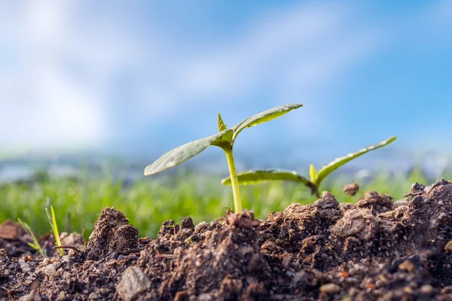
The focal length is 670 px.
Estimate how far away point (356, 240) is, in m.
0.249
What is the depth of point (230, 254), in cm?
23.4
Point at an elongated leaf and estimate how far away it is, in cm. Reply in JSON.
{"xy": [267, 177], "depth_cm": 32.1}
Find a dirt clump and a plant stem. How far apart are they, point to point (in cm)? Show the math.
Dirt clump: at (376, 202), depth ~ 32.1 cm
Plant stem: at (233, 180), depth ~ 26.2 cm
Offset in the image plane ~ 7.0 cm
Depth offset = 32.1 - 26.2 = 5.9 cm
Total distance = sqrt(offset in the image plane**2 + depth offset**2) = sqrt(7.0**2 + 5.9**2) = 9.2 cm
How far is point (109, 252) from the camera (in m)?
0.268
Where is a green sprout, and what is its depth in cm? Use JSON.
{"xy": [300, 178], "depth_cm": 32.1}
